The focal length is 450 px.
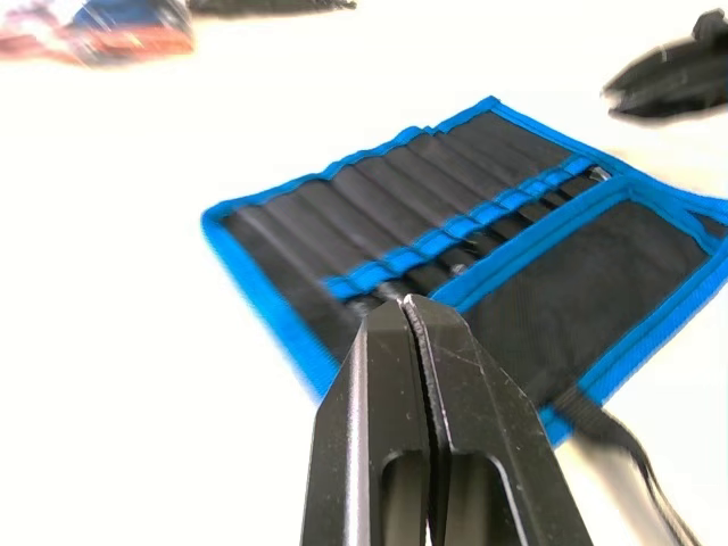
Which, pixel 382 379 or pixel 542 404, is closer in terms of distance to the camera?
pixel 382 379

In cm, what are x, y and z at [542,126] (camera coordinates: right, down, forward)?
(10.9, -8.9, 27.2)

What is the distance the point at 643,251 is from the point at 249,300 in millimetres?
177

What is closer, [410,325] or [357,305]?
[410,325]

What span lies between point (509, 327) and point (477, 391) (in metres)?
0.117

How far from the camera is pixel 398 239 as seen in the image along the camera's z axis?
20.5cm

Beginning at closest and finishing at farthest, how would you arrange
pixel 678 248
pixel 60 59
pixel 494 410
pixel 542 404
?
1. pixel 494 410
2. pixel 542 404
3. pixel 678 248
4. pixel 60 59

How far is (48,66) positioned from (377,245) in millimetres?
292

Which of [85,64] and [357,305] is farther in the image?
[85,64]

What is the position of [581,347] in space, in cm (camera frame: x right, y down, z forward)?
(8.2, 2.8, 16.8)

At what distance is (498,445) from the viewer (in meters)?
0.057

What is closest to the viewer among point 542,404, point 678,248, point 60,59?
point 542,404

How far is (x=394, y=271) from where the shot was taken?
18.9cm

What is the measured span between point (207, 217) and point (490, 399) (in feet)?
0.537

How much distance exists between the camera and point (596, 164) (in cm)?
24.7

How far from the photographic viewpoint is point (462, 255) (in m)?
0.199

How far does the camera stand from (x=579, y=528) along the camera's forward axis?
0.168ft

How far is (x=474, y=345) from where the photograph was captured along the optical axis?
0.073 metres

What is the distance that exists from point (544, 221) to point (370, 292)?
94 millimetres

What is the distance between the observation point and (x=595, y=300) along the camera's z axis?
184 mm

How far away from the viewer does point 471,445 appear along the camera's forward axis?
56 mm

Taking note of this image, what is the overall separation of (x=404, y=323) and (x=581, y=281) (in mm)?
141

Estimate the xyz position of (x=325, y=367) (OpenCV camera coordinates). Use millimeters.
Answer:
(-13, 33, 152)
